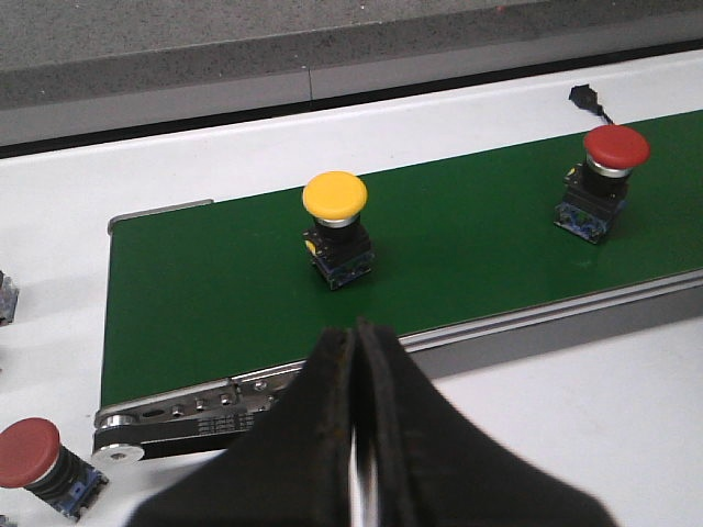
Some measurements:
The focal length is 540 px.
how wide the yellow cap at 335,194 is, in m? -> Approximately 0.037 m.
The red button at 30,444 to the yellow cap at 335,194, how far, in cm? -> Approximately 21.7 cm.
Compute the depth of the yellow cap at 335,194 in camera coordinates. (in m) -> Approximately 0.311 m.
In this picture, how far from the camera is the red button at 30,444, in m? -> Approximately 0.298 m.
